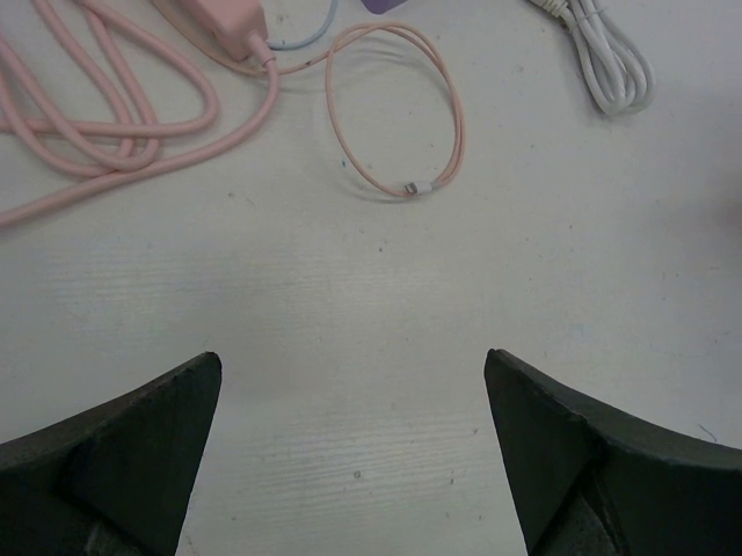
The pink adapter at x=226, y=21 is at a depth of 25.5 centimeters.
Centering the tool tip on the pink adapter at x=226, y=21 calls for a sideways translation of 7.7 centimeters to the left.
